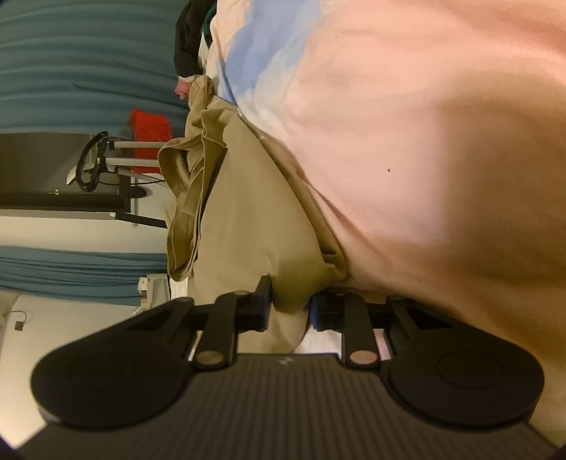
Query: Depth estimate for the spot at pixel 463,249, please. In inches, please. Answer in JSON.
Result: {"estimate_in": 3.2}
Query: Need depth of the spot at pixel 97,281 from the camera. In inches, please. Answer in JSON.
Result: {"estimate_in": 67.3}
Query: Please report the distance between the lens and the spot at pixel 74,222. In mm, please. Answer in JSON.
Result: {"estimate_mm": 1480}
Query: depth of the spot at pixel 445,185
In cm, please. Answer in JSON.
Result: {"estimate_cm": 8.5}
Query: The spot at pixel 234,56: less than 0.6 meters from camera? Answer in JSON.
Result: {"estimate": true}
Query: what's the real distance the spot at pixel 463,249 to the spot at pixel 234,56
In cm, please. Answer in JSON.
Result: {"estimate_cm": 35.5}
